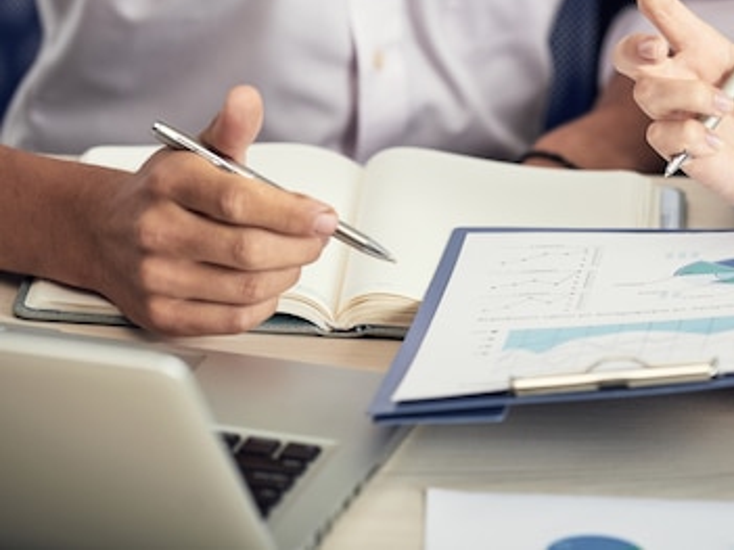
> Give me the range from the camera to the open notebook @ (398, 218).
about 1.33 m
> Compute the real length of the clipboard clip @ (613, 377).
about 0.09 m
